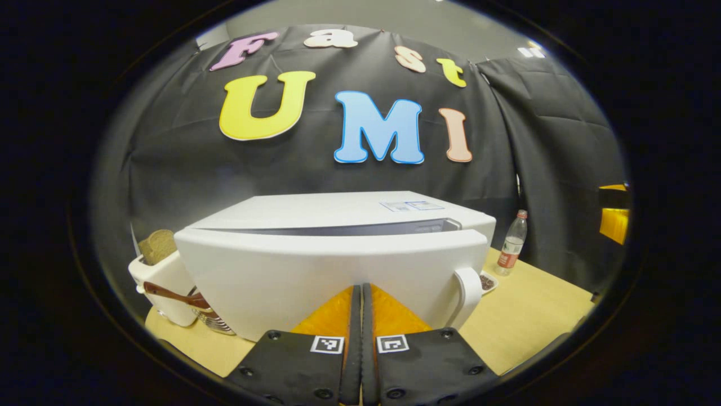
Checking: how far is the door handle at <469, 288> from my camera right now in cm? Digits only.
12.3
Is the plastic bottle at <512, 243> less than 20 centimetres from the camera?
No
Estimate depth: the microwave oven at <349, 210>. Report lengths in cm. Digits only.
24.8
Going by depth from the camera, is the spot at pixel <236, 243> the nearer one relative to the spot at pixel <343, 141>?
Yes
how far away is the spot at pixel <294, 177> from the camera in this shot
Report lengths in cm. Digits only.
53.3
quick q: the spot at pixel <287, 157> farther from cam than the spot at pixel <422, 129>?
No
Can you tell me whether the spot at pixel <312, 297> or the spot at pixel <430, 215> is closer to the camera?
spot at pixel <312, 297>
